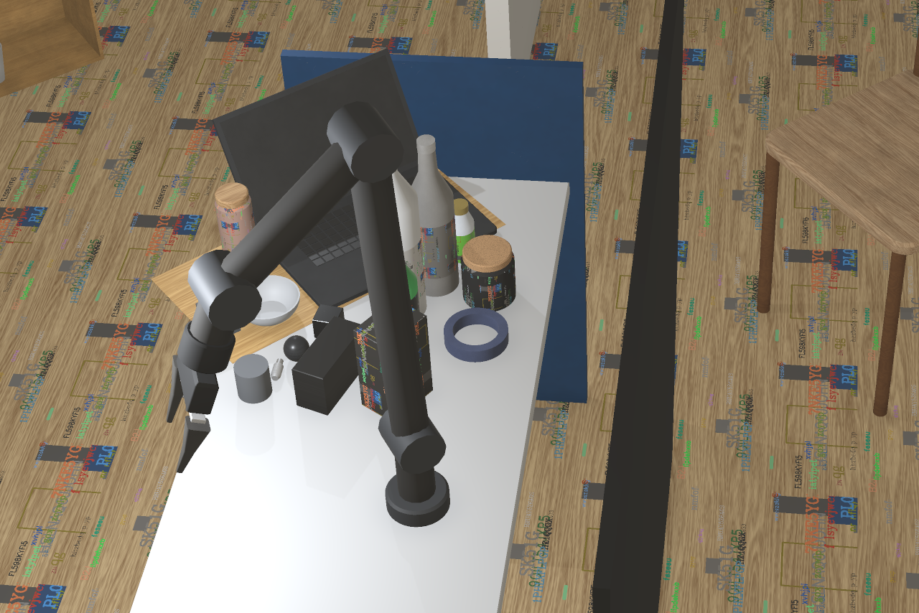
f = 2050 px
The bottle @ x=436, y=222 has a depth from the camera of 11 feet.
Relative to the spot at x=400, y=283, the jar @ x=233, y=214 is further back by 2 feet.
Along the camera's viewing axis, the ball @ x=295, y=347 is 11 feet out.
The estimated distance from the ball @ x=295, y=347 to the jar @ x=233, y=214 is 1 foot.
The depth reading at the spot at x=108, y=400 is 14 feet.
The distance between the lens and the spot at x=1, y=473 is 14 feet.
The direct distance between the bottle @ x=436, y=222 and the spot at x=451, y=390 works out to 1 foot.
